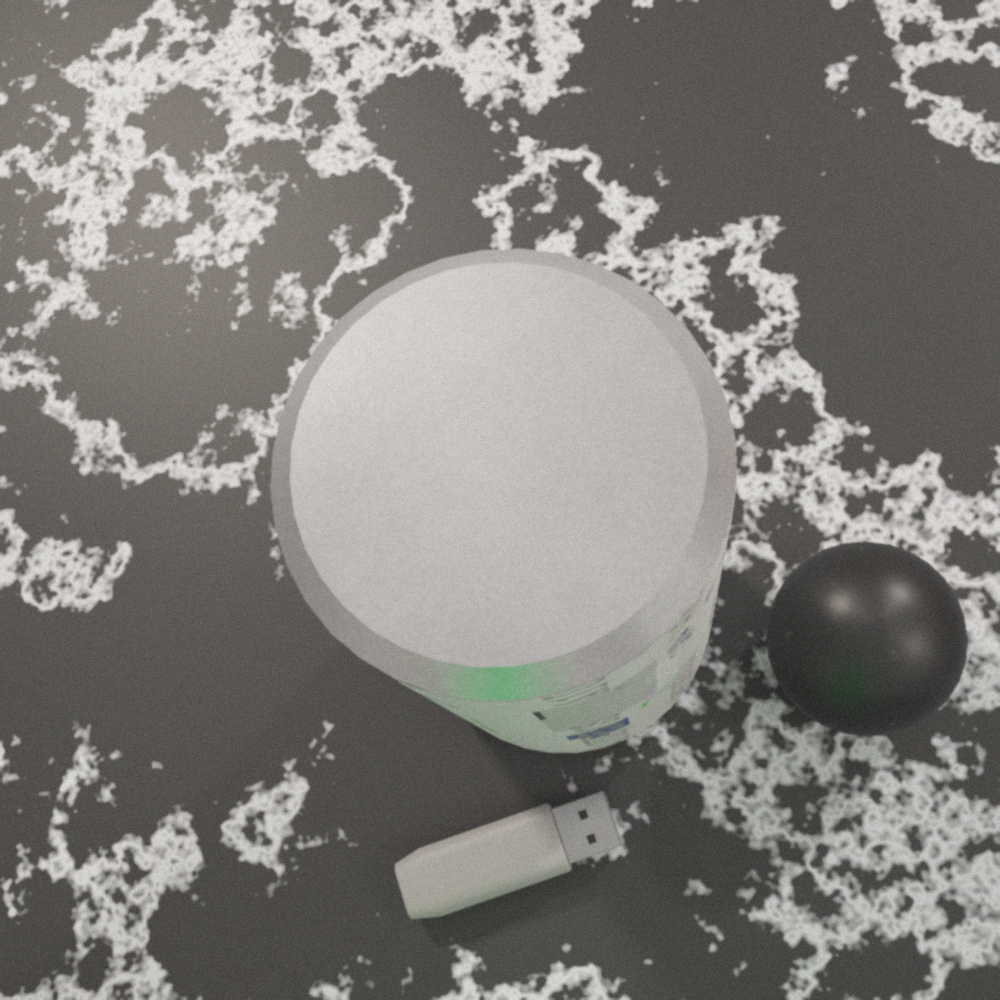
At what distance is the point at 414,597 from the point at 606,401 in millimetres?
38

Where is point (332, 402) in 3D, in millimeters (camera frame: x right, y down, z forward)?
(-24, -14, 182)

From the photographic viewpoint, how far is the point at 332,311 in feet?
1.050

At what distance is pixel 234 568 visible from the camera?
306mm

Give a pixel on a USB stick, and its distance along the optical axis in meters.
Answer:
(505, 856), 0.272 meters

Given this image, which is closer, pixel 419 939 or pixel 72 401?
pixel 419 939

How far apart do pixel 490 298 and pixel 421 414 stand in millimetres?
20

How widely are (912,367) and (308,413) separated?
0.170 metres

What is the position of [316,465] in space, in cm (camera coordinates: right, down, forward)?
(-2.6, -0.5, 18.0)

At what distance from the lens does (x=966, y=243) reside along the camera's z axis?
0.996 feet

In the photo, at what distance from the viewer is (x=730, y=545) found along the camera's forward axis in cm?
29.3

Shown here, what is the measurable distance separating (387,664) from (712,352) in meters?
0.157

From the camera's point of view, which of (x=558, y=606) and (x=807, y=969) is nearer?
(x=558, y=606)

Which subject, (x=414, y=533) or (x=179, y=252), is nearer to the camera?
(x=414, y=533)

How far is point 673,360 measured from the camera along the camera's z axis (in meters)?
0.177

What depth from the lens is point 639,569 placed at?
0.170 metres

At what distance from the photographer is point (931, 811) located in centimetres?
27.3

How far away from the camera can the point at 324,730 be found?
294 mm
